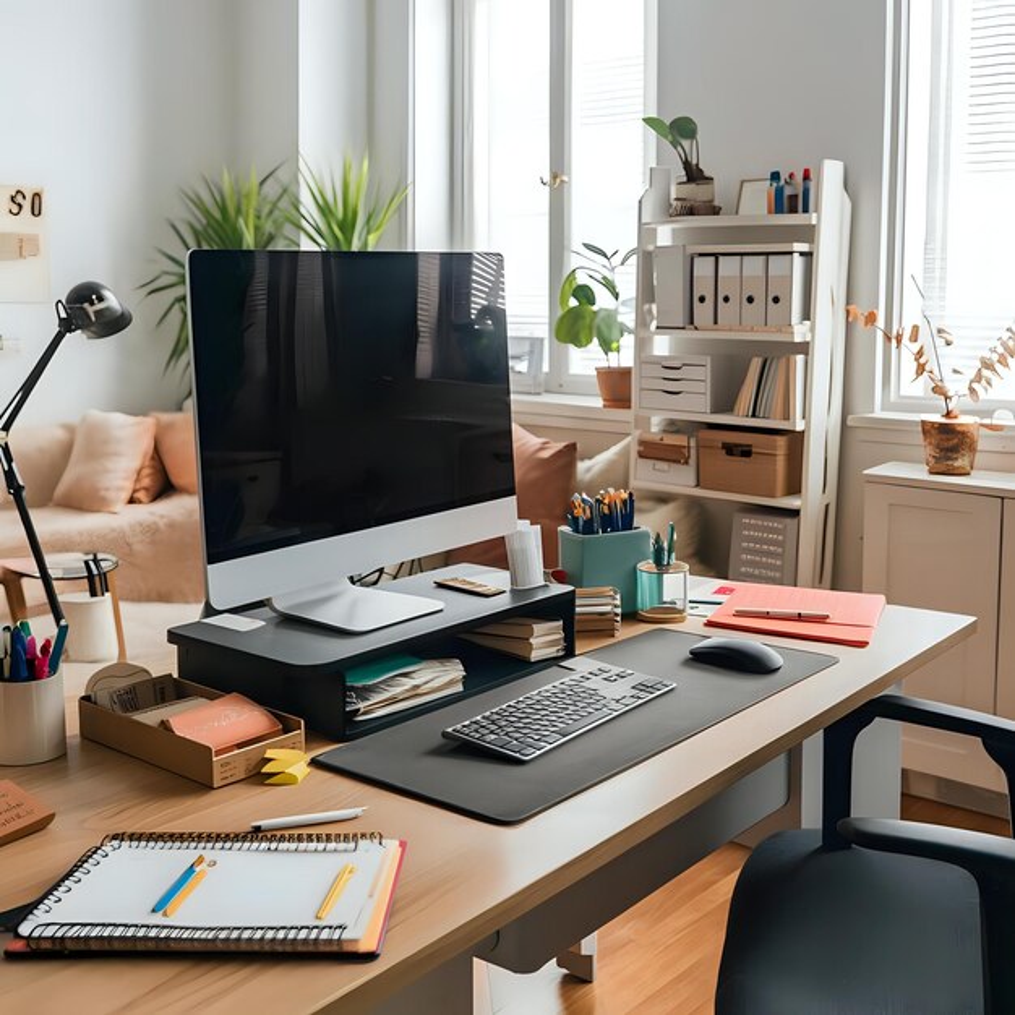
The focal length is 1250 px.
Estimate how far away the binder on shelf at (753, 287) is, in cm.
345.5
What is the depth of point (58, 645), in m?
1.437
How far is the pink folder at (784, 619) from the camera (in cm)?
206.2
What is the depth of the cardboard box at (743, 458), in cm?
356.1
